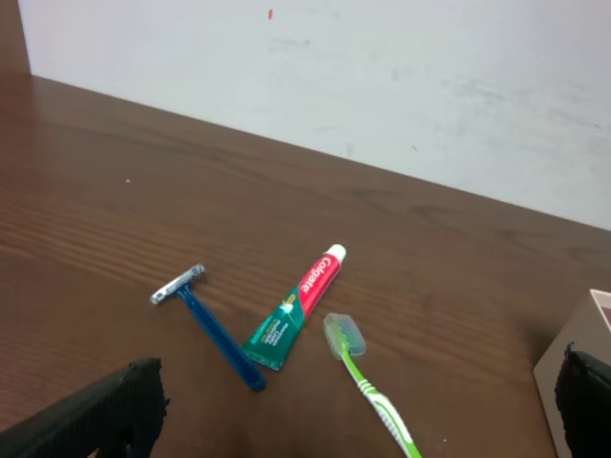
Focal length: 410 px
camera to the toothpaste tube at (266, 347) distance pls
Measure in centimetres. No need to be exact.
Approx. 29 cm
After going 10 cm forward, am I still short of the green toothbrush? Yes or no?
Yes
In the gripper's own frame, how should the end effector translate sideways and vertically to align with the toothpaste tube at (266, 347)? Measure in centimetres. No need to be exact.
6 cm left, 13 cm down
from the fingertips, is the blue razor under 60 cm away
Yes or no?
Yes
